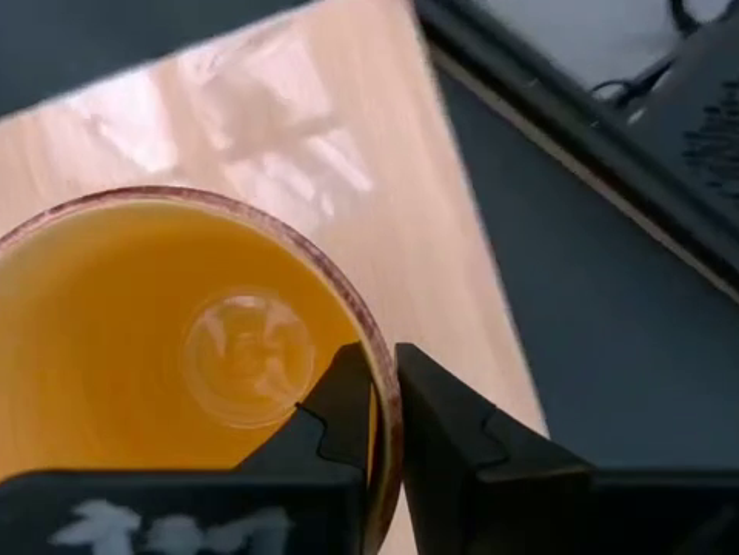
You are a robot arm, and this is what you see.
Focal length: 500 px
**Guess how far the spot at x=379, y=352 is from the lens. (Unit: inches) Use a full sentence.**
Measured from the camera, the spot at x=379, y=352 is 3.4 in away.

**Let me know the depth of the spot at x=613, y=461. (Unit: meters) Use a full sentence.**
The depth of the spot at x=613, y=461 is 0.237 m.

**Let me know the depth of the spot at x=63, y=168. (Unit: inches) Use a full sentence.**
Looking through the camera, the spot at x=63, y=168 is about 7.7 in away.

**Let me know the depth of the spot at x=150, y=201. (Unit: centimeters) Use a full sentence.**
The spot at x=150, y=201 is at a depth of 8.6 cm.

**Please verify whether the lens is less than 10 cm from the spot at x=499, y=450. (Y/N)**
Y.

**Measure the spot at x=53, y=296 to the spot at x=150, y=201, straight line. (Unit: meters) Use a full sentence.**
The distance from the spot at x=53, y=296 to the spot at x=150, y=201 is 0.040 m.

